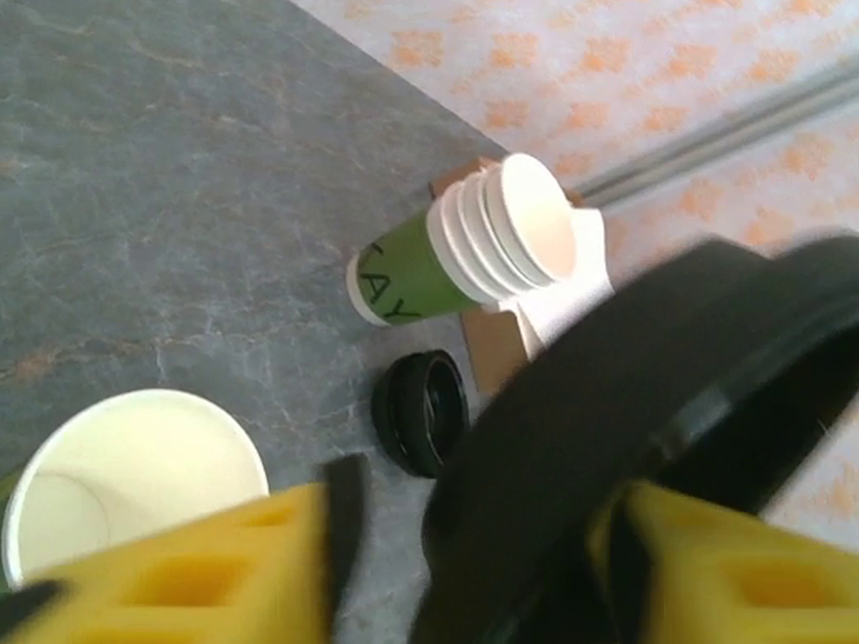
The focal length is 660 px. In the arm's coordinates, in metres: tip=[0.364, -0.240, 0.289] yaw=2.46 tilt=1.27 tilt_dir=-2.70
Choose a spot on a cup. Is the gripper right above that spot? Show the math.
Cup: pixel (152, 459)
Where the gripper would land: left of the picture
Error right in the picture ≈ 0.042 m
Error up in the picture ≈ 0.056 m
Picture right, in the arm's axes = (cos(yaw), sin(yaw)) = (cos(2.46), sin(2.46)) = (-0.777, 0.630)
Picture up, in the arm's axes = (-sin(yaw), cos(yaw)) = (-0.630, -0.777)
Move = error right × picture right + error up × picture up = 0.042 × (-0.777, 0.630) + 0.056 × (-0.630, -0.777) = (-0.068, -0.017) m
Target = tip + move = (0.364, -0.240) + (-0.068, -0.017) = (0.296, -0.257) m
Distance to move = √((-0.068)² + (-0.017)²) = 0.070 m
Lined up (within 0.02 m)? 0.070 ≥ 0.02, so no
